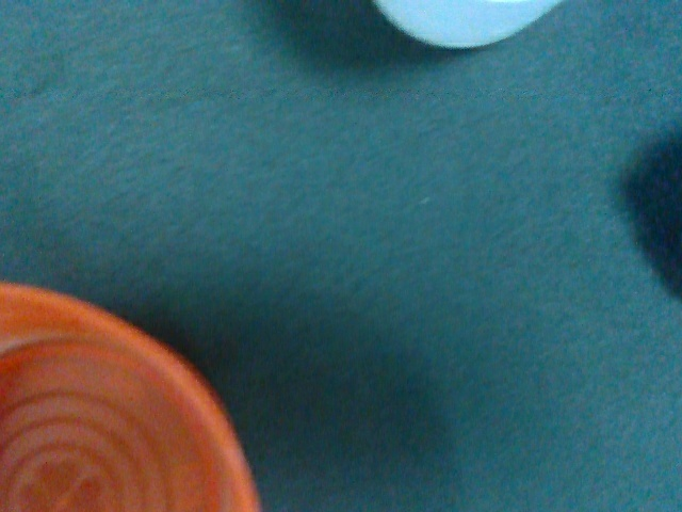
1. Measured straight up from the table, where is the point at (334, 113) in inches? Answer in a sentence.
Its height is 0.0 inches.
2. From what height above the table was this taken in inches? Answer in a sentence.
It's 6.9 inches up.
